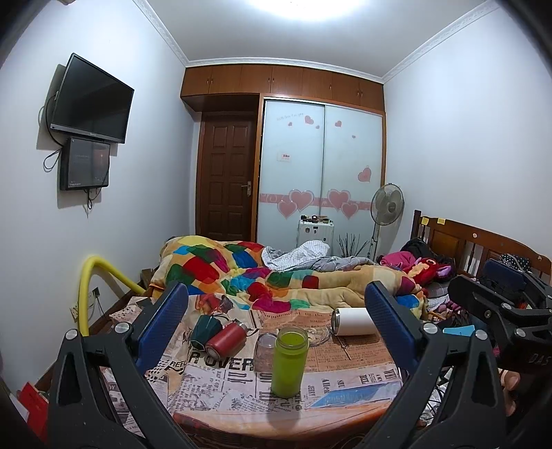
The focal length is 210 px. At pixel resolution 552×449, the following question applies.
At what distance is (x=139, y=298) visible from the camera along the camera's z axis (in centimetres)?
76.2

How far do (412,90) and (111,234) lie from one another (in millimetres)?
3013

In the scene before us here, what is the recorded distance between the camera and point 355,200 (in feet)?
7.829

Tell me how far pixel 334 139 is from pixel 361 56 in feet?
3.569

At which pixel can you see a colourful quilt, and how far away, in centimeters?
[242,273], 113.2 centimeters

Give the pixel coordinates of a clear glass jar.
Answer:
(265, 352)

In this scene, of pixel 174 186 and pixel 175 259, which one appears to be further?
pixel 174 186

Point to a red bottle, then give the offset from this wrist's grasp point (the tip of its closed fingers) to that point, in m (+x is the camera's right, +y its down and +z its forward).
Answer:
(226, 340), offset (-0.123, 0.253, 0.321)

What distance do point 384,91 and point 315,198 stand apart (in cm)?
174.9

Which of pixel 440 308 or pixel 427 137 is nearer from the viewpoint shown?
pixel 440 308

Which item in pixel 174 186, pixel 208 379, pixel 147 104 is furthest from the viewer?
pixel 174 186

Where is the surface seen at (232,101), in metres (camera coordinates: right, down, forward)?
(-0.571, -1.555, 2.372)

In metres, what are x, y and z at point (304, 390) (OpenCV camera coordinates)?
(0.062, 0.369, 0.357)

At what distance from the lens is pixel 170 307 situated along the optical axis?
0.300ft

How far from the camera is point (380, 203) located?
1.867 m

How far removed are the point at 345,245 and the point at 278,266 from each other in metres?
1.463

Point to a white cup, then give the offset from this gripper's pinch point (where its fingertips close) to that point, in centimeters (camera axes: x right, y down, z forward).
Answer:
(352, 321), offset (20.7, 23.6, 38.0)

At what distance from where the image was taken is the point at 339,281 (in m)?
0.946

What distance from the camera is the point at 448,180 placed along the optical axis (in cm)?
122.4

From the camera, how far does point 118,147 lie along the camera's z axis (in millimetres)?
1197

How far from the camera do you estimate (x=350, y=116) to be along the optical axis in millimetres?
2219

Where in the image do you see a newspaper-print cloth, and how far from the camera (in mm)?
(221, 383), 361 mm

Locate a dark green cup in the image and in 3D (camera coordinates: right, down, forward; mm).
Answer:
[204, 328], at (-184, 271, 473)
